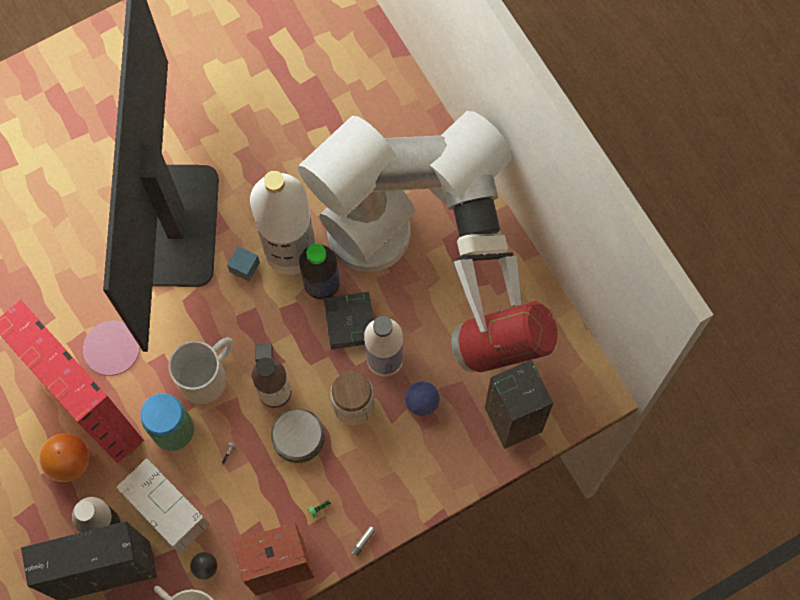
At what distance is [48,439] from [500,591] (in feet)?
3.802

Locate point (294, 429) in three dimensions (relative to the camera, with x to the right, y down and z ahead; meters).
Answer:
(-0.170, 0.208, 2.346)

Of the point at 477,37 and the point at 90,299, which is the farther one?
the point at 90,299

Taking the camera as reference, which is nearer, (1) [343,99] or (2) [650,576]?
(1) [343,99]

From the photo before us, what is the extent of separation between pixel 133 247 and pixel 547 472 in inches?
51.29

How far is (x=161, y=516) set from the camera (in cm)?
226.5

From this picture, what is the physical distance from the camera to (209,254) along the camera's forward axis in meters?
2.465

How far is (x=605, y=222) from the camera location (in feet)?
6.739

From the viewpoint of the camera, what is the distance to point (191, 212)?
8.164 feet

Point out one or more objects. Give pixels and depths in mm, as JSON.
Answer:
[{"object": "bottle", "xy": [319, 271], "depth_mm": 2338}, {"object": "can", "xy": [297, 435], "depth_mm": 2343}]

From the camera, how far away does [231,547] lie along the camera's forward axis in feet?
7.624

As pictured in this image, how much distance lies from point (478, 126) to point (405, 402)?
45.9 cm

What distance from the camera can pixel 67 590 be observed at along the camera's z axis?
7.285 feet

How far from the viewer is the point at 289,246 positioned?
2.332 metres

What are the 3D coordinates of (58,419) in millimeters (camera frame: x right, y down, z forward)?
(-559, 196, 2390)

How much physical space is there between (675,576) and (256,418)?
3.791 ft

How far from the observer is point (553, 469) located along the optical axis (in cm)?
317.3

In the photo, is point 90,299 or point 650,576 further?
point 650,576
